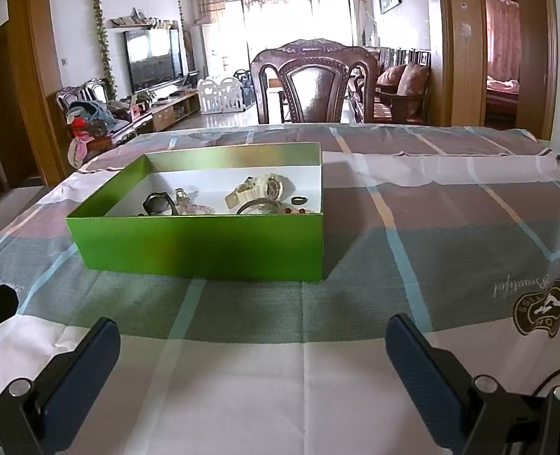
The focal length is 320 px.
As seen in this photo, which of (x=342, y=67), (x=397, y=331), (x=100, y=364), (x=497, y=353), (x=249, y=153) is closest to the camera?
(x=100, y=364)

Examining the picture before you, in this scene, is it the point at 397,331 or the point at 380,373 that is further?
the point at 380,373

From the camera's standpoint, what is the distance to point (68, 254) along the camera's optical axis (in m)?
0.360

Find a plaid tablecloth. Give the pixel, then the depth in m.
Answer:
[259, 409], 0.192 m

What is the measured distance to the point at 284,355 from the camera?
0.231m

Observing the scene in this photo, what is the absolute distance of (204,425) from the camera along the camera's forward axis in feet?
0.595

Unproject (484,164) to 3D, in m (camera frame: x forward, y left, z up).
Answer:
(0.509, -0.388, 0.117)

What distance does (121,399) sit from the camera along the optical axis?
0.638 feet

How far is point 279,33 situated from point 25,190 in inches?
194.24

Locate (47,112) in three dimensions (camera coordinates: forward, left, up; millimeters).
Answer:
(2406, 2281, 1158)

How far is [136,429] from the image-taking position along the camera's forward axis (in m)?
0.174

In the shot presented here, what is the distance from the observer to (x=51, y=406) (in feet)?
0.181

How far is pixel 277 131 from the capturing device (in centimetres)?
75.0

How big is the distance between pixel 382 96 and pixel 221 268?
8.861ft

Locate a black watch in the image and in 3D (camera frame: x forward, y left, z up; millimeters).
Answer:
[158,204], at (432, 172, 33)

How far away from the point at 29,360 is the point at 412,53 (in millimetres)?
3390

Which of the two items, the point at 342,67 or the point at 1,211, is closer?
the point at 342,67

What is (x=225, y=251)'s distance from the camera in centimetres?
28.9

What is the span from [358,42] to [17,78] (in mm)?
5376

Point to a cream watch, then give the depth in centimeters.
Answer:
[262, 191], 40.9 centimeters

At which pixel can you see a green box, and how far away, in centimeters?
[202,248], 29.0 centimeters
